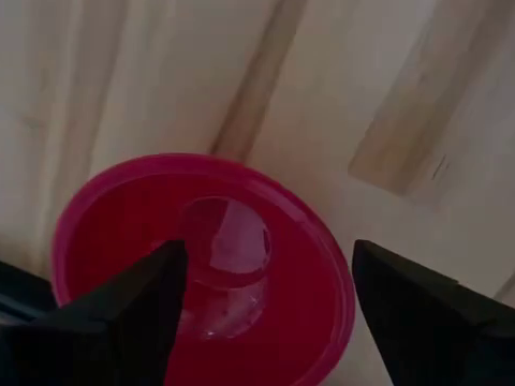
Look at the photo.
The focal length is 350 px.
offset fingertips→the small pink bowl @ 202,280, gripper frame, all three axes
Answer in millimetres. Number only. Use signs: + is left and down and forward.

[31, 38, 44]

